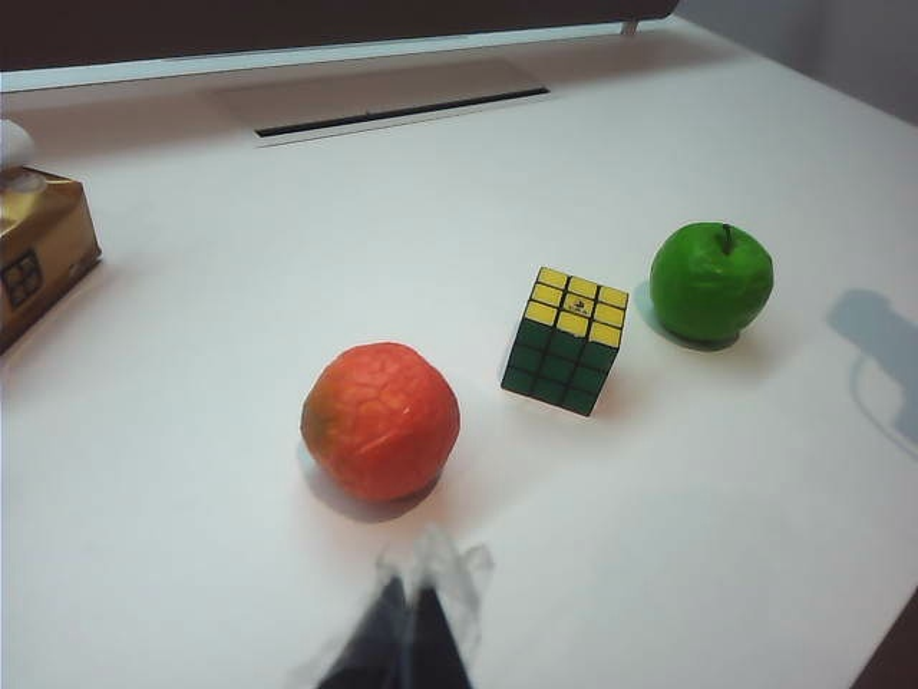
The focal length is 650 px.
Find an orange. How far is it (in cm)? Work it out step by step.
Position in the image: (380, 409)
Edge pixels: (327, 367), (436, 476)
Size in pixels = sqrt((436 - 327)**2 + (476 - 367)**2) = 154 px
Actual size ~ 7.3 cm
Distance from the camera = focal length * actual size / size in pixels = 650 * 7.3 / 154 = 30.8 cm
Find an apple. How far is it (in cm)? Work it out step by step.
Position in the image: (712, 273)
Edge pixels: (711, 223), (711, 342)
Size in pixels = 342 - 223 = 119 px
Actual size ~ 8.2 cm
Distance from the camera = focal length * actual size / size in pixels = 650 * 8.2 / 119 = 44.8 cm
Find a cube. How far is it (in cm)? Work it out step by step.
Position in the image: (568, 333)
Edge pixels: (547, 403), (587, 280)
Size in pixels = sqrt((587 - 547)**2 + (403 - 280)**2) = 129 px
Actual size ~ 7.9 cm
Distance from the camera = focal length * actual size / size in pixels = 650 * 7.9 / 129 = 39.8 cm
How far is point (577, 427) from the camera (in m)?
0.389
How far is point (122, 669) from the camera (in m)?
0.251
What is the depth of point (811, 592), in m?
0.334
